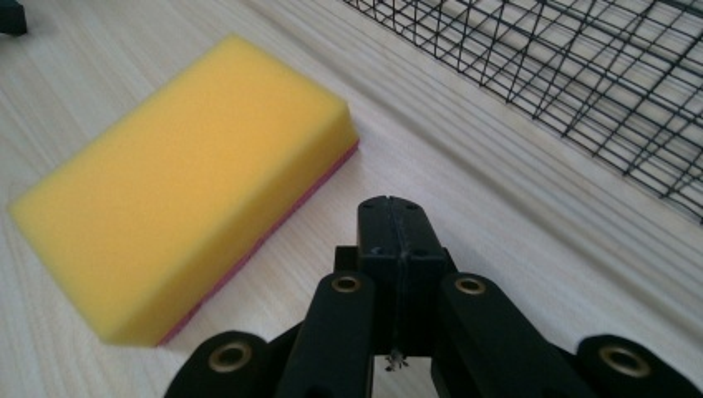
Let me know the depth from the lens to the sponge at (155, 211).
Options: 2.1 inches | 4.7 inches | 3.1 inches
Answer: 4.7 inches
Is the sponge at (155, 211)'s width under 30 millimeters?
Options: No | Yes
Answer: No
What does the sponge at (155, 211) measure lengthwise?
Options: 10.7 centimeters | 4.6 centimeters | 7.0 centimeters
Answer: 10.7 centimeters
